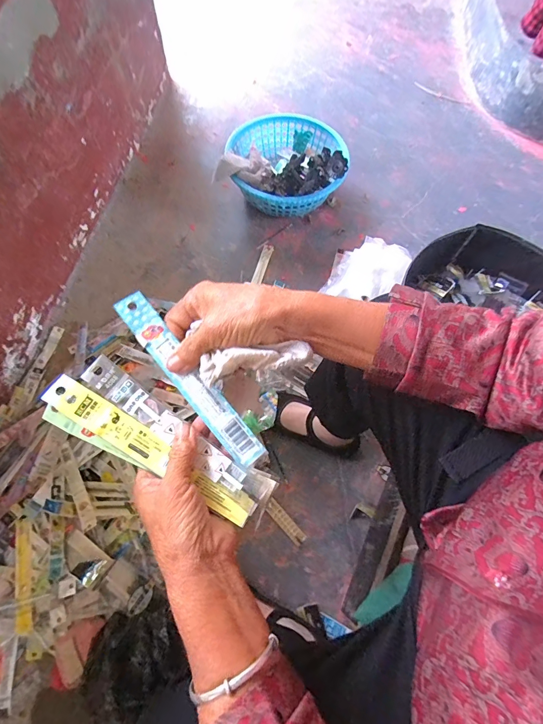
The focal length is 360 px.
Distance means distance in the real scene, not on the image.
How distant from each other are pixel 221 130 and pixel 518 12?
1.026m

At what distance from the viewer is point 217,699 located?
0.719ft

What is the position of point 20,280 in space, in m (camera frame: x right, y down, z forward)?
(-0.531, -0.173, 0.758)

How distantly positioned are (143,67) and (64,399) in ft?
3.974

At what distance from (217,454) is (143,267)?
774mm

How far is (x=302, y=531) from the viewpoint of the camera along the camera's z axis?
69.1cm

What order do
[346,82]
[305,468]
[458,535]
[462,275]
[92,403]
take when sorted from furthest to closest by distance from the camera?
[346,82], [462,275], [305,468], [92,403], [458,535]

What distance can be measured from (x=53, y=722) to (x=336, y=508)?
0.583 meters

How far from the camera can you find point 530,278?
803 mm

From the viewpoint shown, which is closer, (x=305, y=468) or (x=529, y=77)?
(x=305, y=468)

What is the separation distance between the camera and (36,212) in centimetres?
76.5

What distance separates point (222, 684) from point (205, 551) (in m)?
0.074

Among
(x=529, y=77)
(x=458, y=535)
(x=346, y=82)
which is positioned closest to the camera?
(x=458, y=535)

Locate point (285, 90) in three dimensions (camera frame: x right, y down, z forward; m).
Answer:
(0.046, -0.925, 1.224)

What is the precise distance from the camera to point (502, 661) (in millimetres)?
192

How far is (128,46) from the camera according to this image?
0.975 metres

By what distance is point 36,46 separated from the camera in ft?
2.281

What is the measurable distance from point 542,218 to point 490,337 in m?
1.063

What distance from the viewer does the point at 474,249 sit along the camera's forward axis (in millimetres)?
830

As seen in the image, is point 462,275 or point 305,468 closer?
point 305,468

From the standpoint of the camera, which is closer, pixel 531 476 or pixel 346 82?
pixel 531 476

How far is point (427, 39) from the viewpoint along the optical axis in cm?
142.5

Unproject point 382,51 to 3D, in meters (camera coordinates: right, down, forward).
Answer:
(0.418, -1.170, 1.353)
